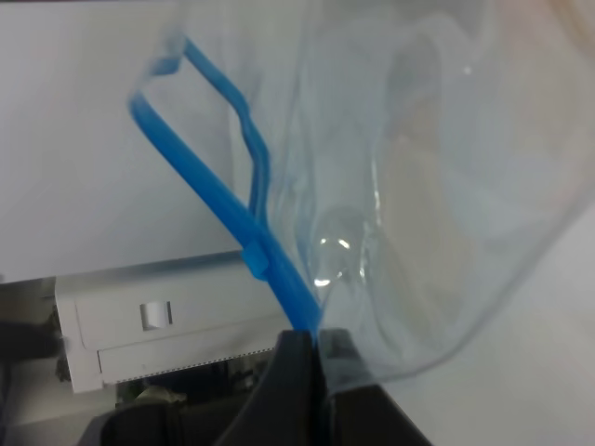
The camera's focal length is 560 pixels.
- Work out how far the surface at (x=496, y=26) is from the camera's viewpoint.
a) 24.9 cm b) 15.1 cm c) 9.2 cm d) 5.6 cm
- a
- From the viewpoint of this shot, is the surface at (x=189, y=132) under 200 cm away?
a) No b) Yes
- b
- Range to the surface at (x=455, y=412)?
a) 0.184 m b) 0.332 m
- b
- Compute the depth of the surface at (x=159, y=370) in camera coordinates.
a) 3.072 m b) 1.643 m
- b
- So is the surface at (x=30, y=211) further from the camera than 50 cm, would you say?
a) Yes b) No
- a
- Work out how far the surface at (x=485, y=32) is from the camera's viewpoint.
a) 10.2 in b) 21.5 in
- a
